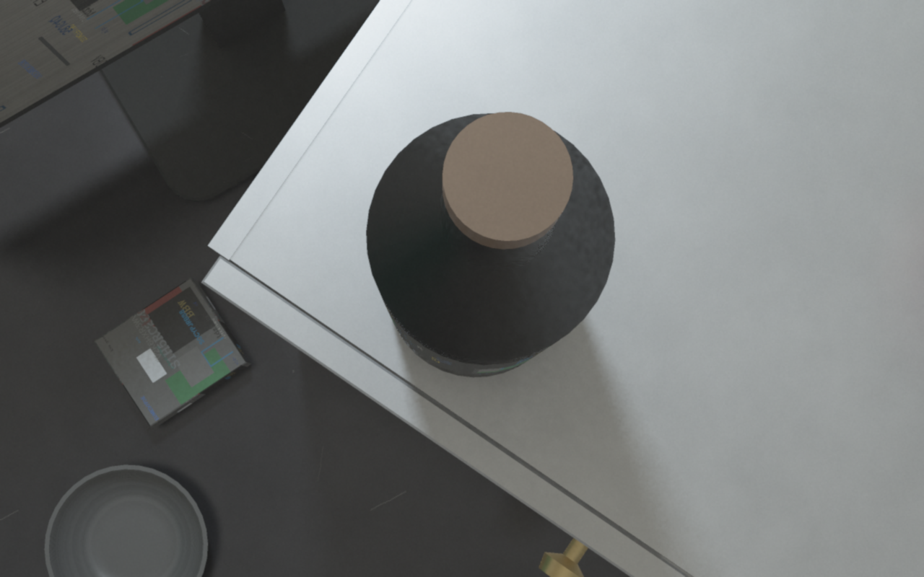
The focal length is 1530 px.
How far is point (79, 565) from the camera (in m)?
1.070
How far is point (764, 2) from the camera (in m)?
0.663
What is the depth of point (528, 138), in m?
0.352
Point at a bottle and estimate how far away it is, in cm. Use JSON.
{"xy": [489, 241], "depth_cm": 35.7}
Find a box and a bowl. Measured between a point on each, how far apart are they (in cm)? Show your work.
Box: at (172, 352), depth ≈ 106.7 cm
Bowl: at (126, 527), depth ≈ 107.9 cm
Difference in the image plane ≈ 12.9 cm
Depth difference = 107.9 - 106.7 = 1.2 cm
Distance = √(difference in the image plane² + depth difference²) = √(12.9² + 1.2²) = 13.0 cm
